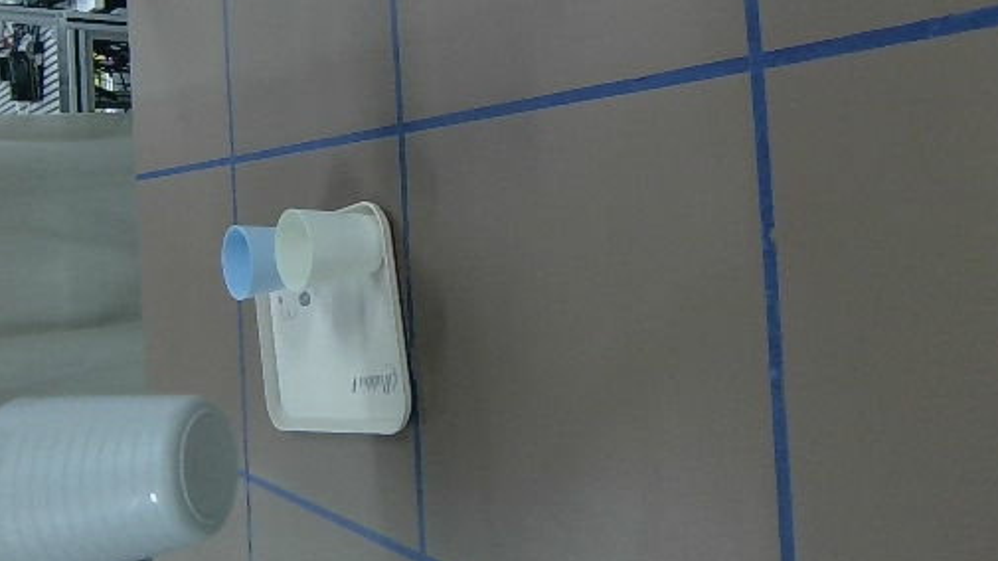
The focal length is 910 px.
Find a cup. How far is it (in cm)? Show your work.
Pixel: (321, 243)
Endpoints: (275, 249), (382, 249)
Size in the image = 382 - 275 = 107 px
Physical size ≈ 10.2 cm
Distance = focal length · physical size / size in the image = 910 · 10.2 / 107 = 86.7 cm
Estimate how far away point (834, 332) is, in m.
0.507
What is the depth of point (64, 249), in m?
1.924
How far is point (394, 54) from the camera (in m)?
0.857
